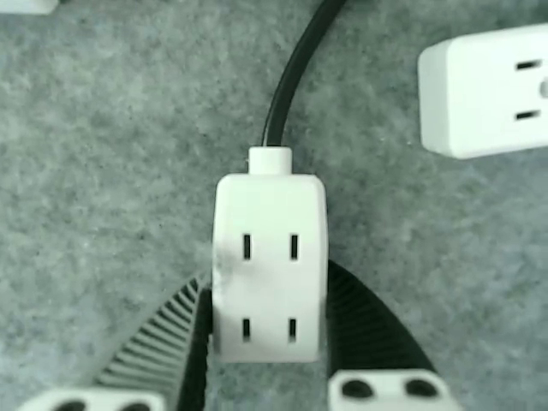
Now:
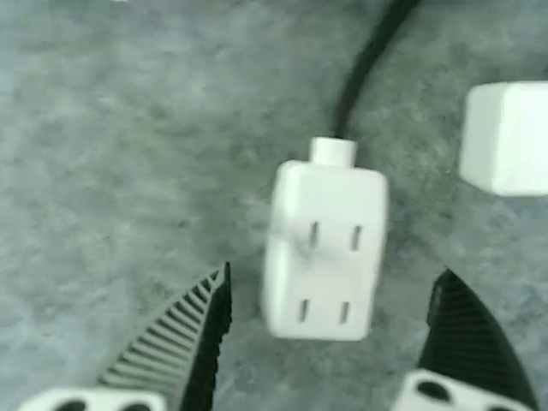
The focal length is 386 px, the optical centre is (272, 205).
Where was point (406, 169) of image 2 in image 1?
[365, 147]
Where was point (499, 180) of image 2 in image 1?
[455, 144]
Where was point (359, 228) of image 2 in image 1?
moved
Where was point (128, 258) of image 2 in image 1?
[92, 274]
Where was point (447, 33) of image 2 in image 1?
[383, 2]
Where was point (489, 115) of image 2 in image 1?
[435, 76]
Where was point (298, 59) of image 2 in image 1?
[234, 48]
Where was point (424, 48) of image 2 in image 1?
[361, 20]
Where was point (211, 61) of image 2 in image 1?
[147, 62]
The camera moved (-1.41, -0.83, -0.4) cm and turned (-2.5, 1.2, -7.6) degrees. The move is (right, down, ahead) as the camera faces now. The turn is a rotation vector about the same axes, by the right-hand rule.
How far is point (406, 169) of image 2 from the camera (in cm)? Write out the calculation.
Same point in image 1: (365, 147)
Lens distortion: small
With the camera's turn undone = (365, 147) rotated by (2.5, -1.2, 7.6) degrees = (365, 142)
Parallax in x = 365 - 406 = -41 px
Pixels from centre = 365 - 272 = 93 px
Depth = (focal length * move right - pixels from centre * move ahead) / parallax = (386 * (-1.41) - 93 * (-0.4)) / (-41) = (-544.26 - (-37.2)) / (-41) = -507.06 / (-41) = 12.4 cm
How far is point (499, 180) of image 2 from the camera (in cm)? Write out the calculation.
Same point in image 1: (455, 144)
Lens distortion: small
With the camera's turn undone = (455, 144) rotated by (2.5, -1.2, 7.6) degrees = (454, 152)
Parallax in x = 454 - 499 = -45 px
Pixels from centre = 454 - 272 = 182 px
Depth = (focal length * move right - pixels from centre * move ahead) / parallax = (386 * (-1.41) - 182 * (-0.4)) / (-45) = (-544.26 - (-72.8)) / (-45) = -471.46 / (-45) = 10.5 cm
